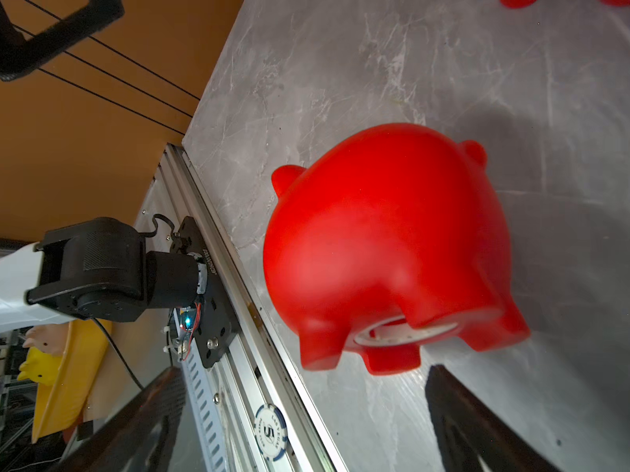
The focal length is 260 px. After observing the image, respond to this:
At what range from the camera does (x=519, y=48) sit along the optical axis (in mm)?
157

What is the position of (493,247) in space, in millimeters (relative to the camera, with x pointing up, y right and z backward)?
(-3, 61, -94)

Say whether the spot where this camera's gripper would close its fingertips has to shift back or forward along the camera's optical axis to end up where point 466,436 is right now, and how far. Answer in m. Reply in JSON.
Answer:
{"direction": "back", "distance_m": 0.020}

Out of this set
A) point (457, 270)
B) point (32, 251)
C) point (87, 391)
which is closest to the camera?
point (457, 270)

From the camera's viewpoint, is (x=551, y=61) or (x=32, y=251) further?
(x=32, y=251)

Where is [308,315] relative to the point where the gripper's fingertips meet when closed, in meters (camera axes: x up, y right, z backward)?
(0.020, 0.000, -0.009)

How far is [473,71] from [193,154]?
0.400 meters

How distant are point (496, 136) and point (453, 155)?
0.287 ft

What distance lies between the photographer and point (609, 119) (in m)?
0.130

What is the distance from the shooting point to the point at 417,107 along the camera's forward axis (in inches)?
7.57

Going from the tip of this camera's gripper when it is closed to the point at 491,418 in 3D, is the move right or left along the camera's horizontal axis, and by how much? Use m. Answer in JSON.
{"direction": "right", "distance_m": 0.049}

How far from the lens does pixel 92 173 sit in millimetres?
477

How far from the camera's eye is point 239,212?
31.6 cm

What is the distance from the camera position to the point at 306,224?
0.106 meters

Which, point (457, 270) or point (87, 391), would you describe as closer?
point (457, 270)

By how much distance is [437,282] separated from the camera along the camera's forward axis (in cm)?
7.9

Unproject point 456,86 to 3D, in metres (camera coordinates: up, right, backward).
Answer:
(0.092, 0.093, -0.177)

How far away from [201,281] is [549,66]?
0.344m

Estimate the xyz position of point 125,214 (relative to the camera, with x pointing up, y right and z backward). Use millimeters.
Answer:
(45, -412, -558)

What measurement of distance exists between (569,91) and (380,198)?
0.133m

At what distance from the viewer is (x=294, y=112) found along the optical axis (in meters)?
0.280

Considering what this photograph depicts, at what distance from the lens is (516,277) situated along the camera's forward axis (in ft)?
0.471

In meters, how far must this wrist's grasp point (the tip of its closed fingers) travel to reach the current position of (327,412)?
0.130

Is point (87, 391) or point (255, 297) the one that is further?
point (87, 391)

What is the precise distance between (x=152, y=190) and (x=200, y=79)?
0.225 meters

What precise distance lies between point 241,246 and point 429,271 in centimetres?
25.2

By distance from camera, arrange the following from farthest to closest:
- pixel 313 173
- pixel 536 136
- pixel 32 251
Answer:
pixel 32 251, pixel 536 136, pixel 313 173
